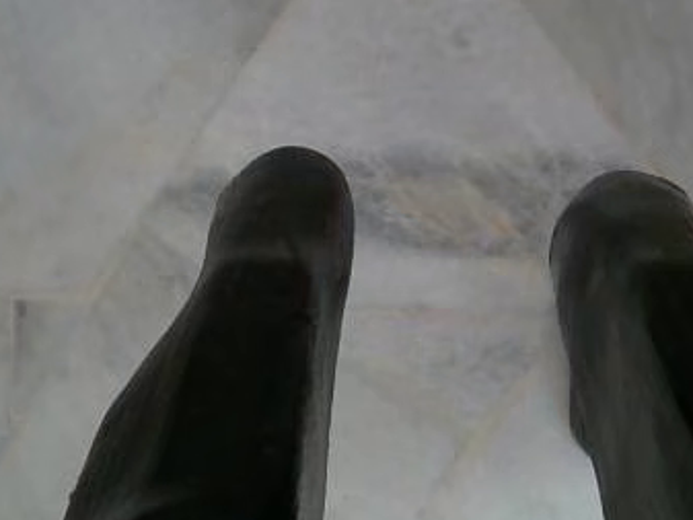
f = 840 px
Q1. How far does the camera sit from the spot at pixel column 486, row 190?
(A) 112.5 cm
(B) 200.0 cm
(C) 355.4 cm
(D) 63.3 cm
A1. (D) 63.3 cm

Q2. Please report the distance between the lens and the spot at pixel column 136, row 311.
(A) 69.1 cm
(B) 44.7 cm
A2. (A) 69.1 cm

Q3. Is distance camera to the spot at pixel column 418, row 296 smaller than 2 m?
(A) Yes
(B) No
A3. (A) Yes

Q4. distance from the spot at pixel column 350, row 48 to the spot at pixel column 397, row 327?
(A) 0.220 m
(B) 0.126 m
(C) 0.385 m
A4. (A) 0.220 m

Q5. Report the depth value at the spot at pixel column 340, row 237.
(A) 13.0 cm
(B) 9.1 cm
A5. (B) 9.1 cm

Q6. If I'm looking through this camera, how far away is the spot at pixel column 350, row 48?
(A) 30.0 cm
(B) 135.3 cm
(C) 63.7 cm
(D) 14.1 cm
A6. (C) 63.7 cm

